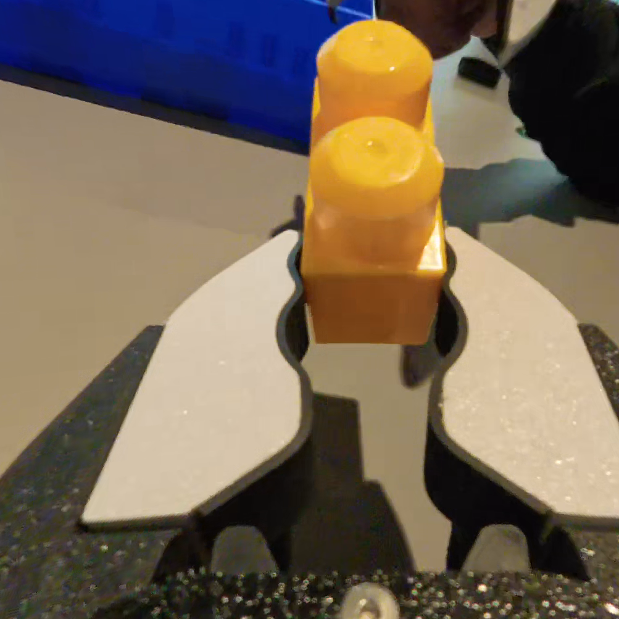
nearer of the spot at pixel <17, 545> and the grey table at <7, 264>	the spot at pixel <17, 545>
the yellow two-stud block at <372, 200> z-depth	0.09 meters
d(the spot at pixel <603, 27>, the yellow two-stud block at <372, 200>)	0.33 meters
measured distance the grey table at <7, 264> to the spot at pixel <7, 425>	0.09 meters
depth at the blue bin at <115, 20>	0.34 meters
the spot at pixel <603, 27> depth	0.30 meters
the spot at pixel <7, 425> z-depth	0.19 meters
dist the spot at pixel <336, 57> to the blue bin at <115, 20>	0.30 meters
